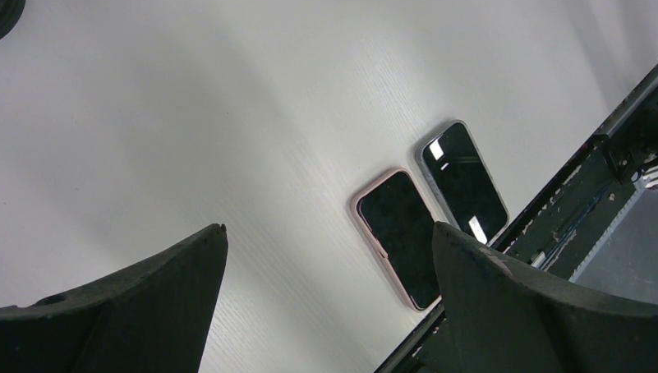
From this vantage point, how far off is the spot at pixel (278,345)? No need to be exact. Approximately 0.33 m
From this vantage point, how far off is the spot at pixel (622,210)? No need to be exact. Approximately 0.54 m
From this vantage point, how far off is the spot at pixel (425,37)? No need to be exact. Approximately 0.39 m
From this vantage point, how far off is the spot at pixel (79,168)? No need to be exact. Approximately 0.27 m
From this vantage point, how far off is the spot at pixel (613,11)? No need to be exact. Approximately 0.52 m
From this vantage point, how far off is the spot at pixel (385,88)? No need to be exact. Approximately 0.37 m
